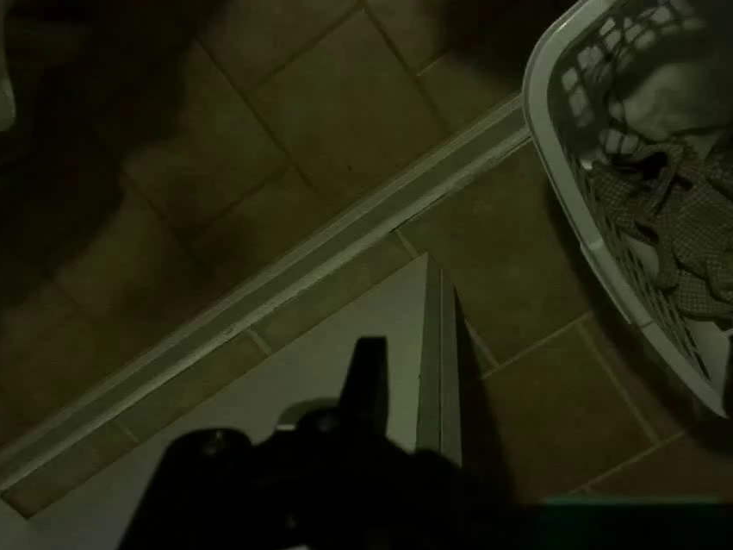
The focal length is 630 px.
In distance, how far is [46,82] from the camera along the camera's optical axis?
1.196 metres

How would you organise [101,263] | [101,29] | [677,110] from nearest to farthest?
[677,110], [101,29], [101,263]

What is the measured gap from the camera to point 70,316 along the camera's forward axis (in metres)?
1.363

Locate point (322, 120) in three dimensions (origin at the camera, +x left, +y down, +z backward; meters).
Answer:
(0.077, -0.280, -1.162)

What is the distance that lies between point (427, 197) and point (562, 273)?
255 mm

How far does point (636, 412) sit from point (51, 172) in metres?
1.170

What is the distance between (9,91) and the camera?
0.976 metres

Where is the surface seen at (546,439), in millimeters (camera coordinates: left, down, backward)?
(-335, 306, -1143)

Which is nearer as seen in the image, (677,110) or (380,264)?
(677,110)

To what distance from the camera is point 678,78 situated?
818 millimetres

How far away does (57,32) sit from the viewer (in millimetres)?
1083

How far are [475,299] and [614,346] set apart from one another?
0.259 meters

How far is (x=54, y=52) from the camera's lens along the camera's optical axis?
3.632 feet

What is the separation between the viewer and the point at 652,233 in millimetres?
928

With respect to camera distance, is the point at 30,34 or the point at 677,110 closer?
the point at 677,110

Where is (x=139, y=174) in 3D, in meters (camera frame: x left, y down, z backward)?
(0.417, -0.187, -1.236)

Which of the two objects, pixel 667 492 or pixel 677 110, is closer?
pixel 677 110

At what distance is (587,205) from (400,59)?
517 mm

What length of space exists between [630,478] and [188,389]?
844 mm

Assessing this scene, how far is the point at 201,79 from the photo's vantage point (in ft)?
3.815

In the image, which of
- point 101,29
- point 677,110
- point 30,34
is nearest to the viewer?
point 677,110

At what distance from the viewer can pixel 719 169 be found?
850 mm

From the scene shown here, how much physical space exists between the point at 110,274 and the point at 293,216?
39.0 centimetres
